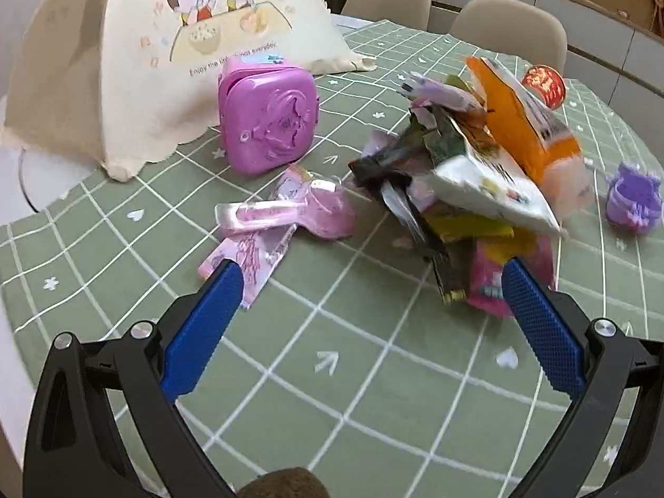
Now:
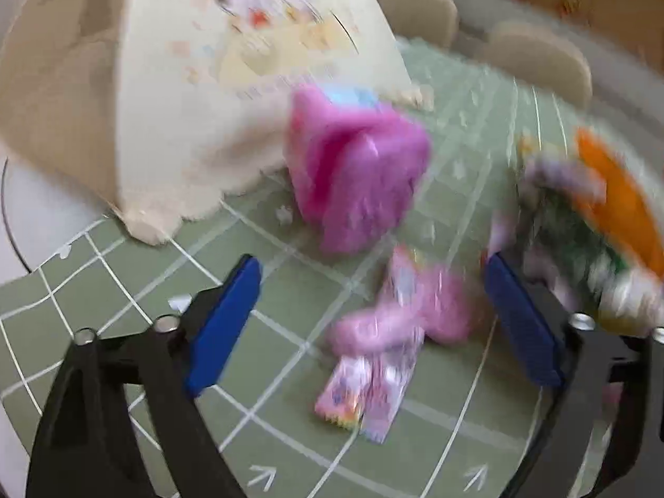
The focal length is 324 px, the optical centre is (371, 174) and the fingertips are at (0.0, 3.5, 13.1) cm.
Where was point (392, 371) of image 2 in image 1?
[265, 253]
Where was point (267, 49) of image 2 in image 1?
[210, 34]
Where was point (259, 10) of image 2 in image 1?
[203, 6]
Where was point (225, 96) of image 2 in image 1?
[179, 73]
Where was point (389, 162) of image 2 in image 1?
[270, 97]
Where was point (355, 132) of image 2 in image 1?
[243, 77]
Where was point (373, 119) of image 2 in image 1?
[265, 68]
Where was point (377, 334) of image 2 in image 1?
[251, 221]
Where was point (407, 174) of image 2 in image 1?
[290, 107]
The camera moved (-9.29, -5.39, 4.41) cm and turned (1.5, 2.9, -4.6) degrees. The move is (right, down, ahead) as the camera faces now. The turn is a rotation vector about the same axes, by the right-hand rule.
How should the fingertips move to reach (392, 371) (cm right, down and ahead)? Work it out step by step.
In image 1: (265, 253)
Lens distortion: too large to triangulate
Depth: about 14.6 cm
Right of the camera: about 1.1 cm
Down from the camera: about 10.2 cm
From the fingertips = (right, down, depth) - fingertips = (1.1, 10.2, 14.6) - (0.0, 3.5, 13.1) = (1.1, 6.7, 1.5) cm
Between the fingers? no
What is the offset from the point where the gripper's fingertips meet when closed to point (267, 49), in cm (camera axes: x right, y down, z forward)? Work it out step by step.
In image 1: (210, 34)
Lens distortion: too large to triangulate
Depth: about 26.1 cm
Right of the camera: about -9.2 cm
Down from the camera: about -11.1 cm
From the fingertips = (right, down, depth) - fingertips = (-9.2, -11.1, 26.1) - (0.0, 3.5, 13.1) = (-9.2, -14.6, 13.0) cm
Between the fingers? no
